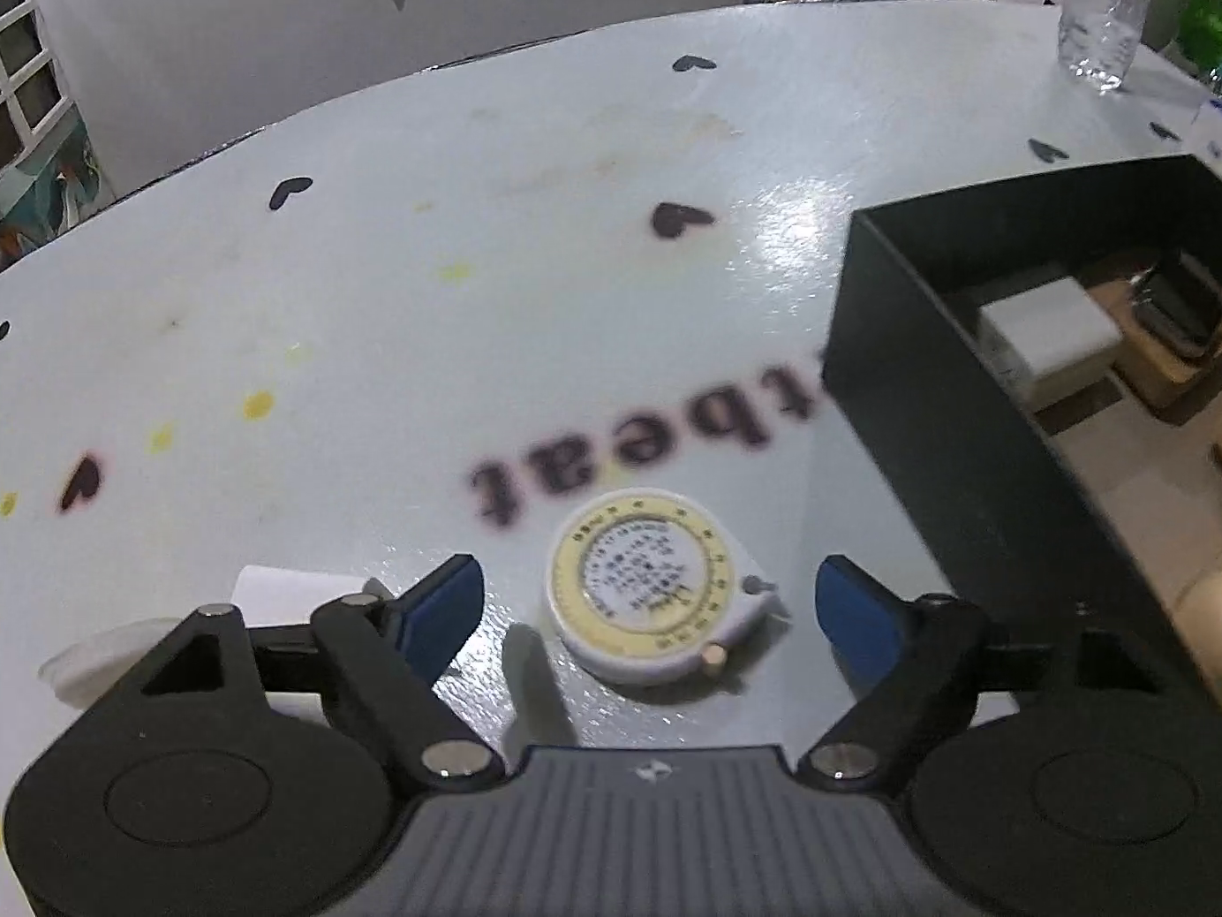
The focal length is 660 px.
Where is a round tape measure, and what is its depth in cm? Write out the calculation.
Location: (650, 592)
Edges: (563, 527), (726, 650)
Apparent size = sqrt((726 - 563)**2 + (650 - 527)**2) = 204 px
True size ~ 5.2 cm
Depth = focal length * true size / apparent size = 660 * 5.2 / 204 = 16.8 cm
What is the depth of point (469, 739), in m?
0.065
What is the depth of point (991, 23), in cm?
44.8
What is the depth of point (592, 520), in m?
0.171
